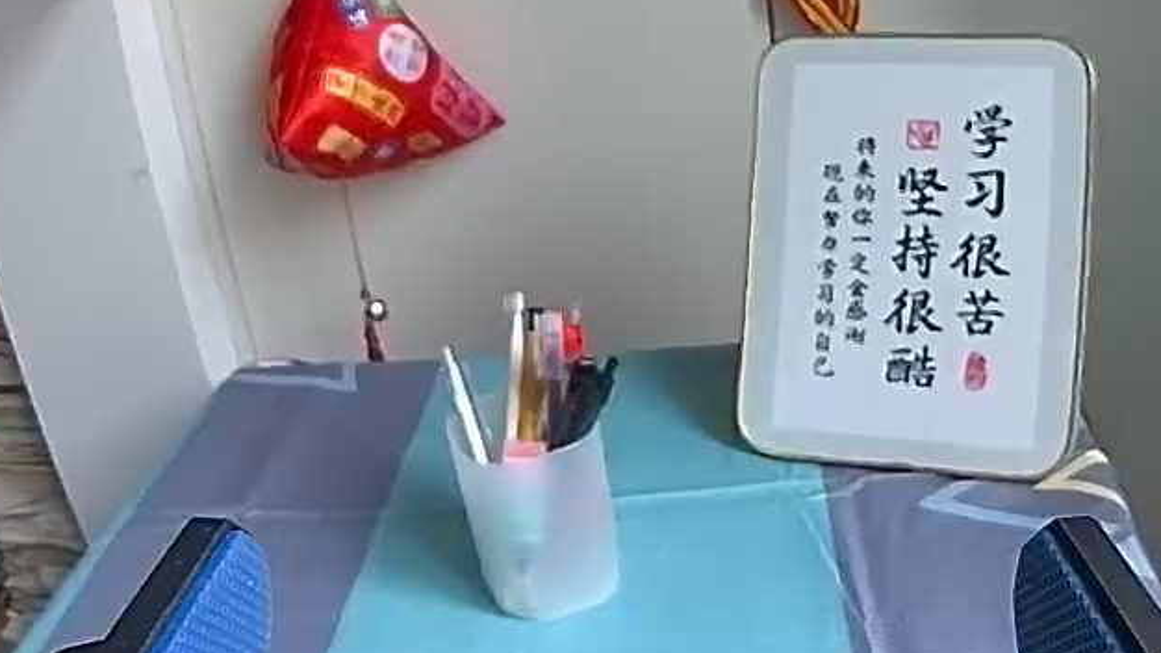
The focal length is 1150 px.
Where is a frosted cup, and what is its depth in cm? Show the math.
Pixel: (538, 516)
Edges: (469, 524), (613, 508)
Apparent size = √((613 - 469)² + (524 - 508)²) = 145 px
Real size ≈ 6.8 cm
Distance = focal length · real size / apparent size = 1150 · 6.8 / 145 = 53.9 cm
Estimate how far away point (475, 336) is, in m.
1.032
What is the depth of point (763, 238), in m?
0.654
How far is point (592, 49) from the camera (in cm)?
92.5
